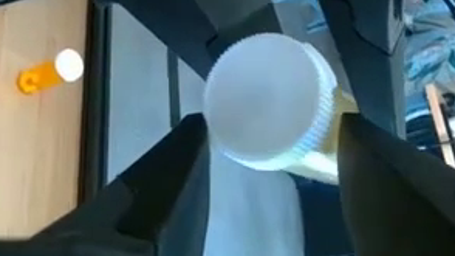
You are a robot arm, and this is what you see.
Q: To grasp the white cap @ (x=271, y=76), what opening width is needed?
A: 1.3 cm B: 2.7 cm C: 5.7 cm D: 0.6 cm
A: B: 2.7 cm
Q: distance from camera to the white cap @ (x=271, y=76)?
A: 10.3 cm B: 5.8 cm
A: A: 10.3 cm
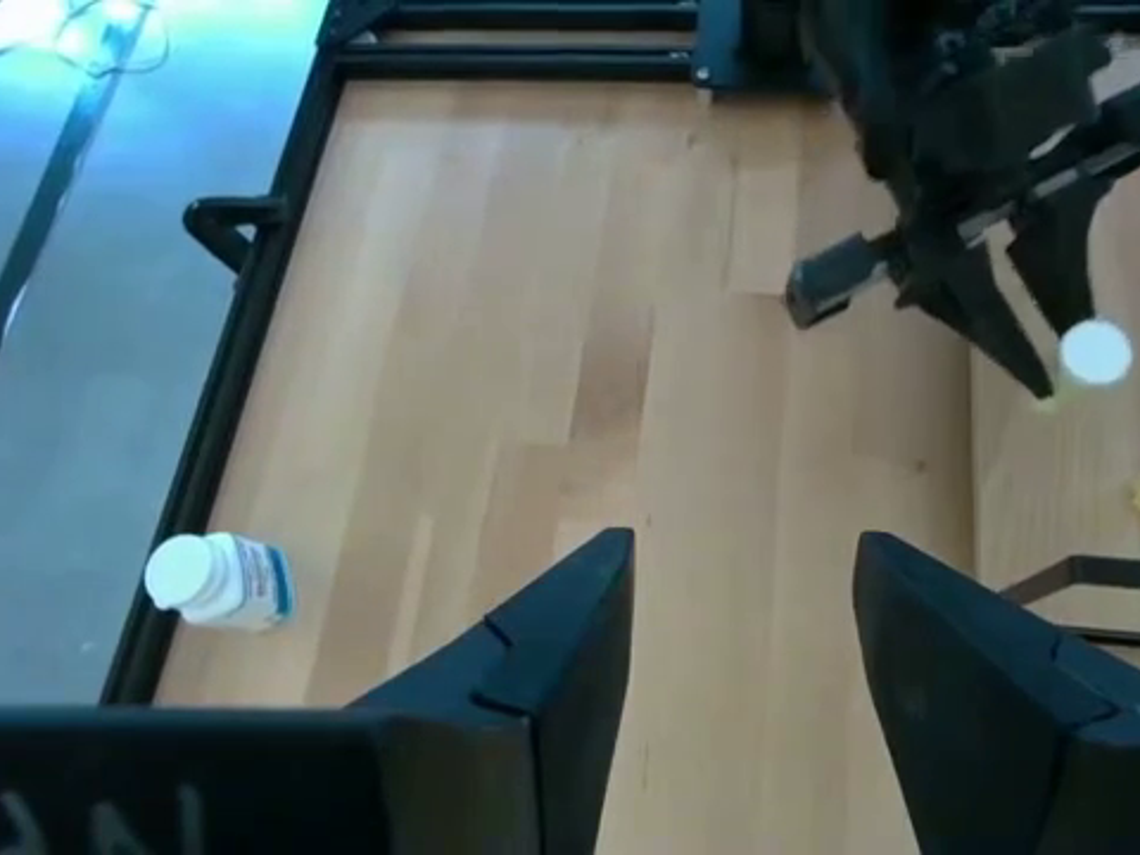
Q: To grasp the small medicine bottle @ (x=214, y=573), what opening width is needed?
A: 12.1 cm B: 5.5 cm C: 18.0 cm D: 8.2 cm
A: B: 5.5 cm
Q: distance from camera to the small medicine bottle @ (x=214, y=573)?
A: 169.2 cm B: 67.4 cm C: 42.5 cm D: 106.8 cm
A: C: 42.5 cm
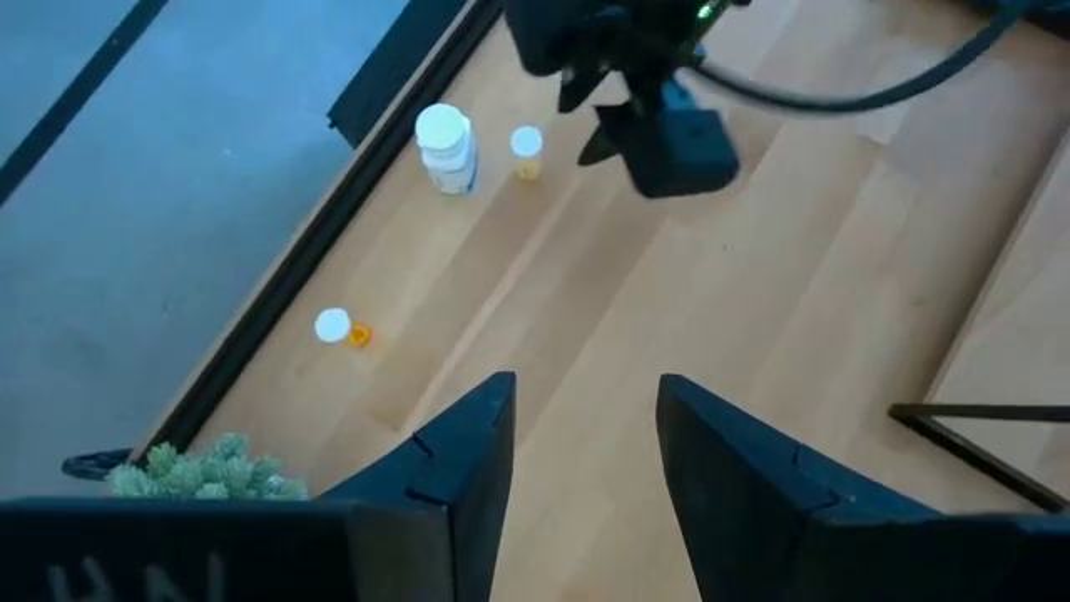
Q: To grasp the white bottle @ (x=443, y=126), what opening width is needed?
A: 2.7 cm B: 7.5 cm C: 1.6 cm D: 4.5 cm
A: D: 4.5 cm
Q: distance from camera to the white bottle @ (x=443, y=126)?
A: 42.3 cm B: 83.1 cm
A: A: 42.3 cm
